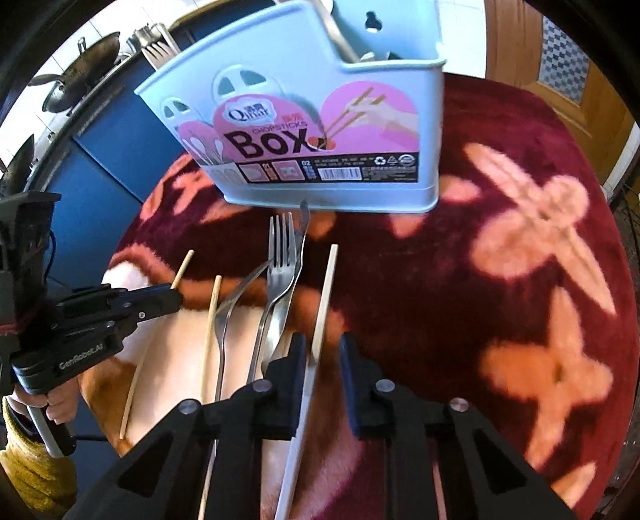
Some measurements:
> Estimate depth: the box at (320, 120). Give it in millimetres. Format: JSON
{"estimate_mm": 105}
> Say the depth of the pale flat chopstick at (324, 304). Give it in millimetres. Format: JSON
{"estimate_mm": 133}
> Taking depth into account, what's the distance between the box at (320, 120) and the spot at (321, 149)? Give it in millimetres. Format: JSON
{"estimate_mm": 20}
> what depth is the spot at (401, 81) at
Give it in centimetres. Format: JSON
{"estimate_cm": 8}
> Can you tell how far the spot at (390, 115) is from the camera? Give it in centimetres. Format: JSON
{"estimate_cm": 9}
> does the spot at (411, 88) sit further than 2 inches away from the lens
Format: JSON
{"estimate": true}
